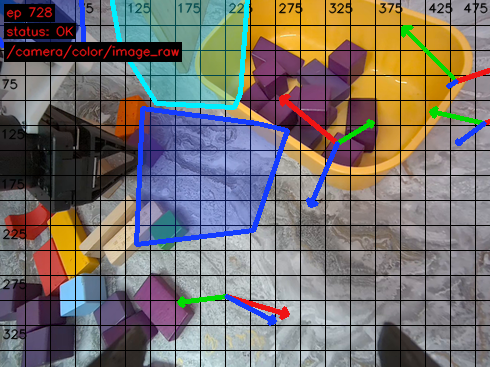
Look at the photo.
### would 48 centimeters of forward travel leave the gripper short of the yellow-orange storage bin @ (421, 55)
no

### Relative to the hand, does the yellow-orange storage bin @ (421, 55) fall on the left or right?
right

